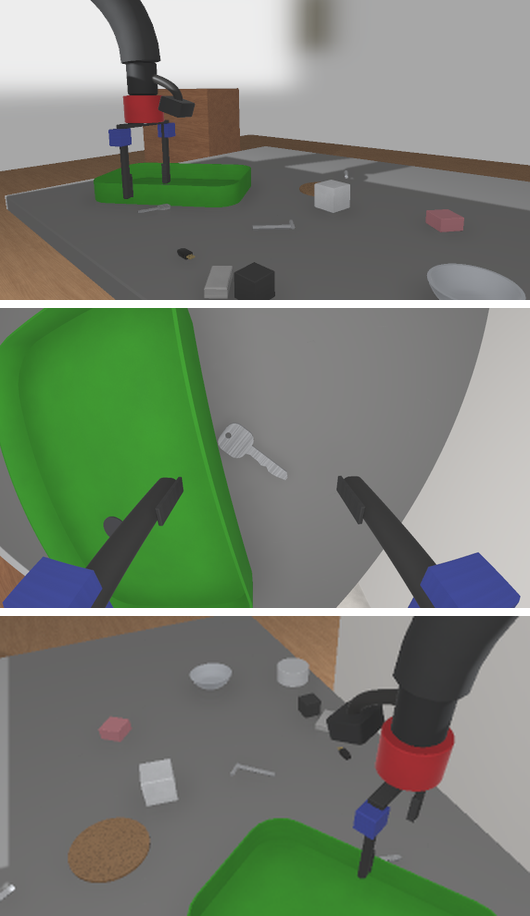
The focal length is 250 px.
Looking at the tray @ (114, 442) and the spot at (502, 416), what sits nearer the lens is the tray @ (114, 442).
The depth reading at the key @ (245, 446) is 0.163 m.
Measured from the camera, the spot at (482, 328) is 0.141 m away.
